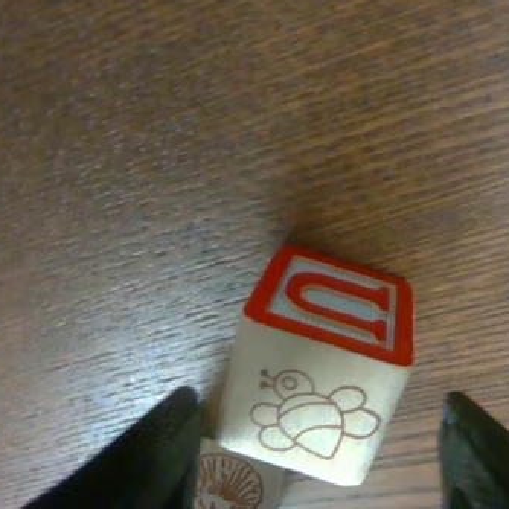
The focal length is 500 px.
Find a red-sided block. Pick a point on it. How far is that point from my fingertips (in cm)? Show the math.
Where the fingertips would meet: pixel (316, 414), depth ≈ 9.5 cm
Red-sided block: pixel (320, 372), depth ≈ 8.2 cm
Forward = object depth - fingertip depth = 8.2 - 9.5 = -1.3 cm
Right of the fingertips ≈ 0.1 cm
Down from the fingertips ≈ -1.2 cm
Total distance = √(forward² + right² + down²) = √((-1.3)² + 0.1² + (-1.2)²) = 1.8 cm
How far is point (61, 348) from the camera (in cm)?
13.0
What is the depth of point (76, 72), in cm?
10.1
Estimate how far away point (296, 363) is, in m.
0.082
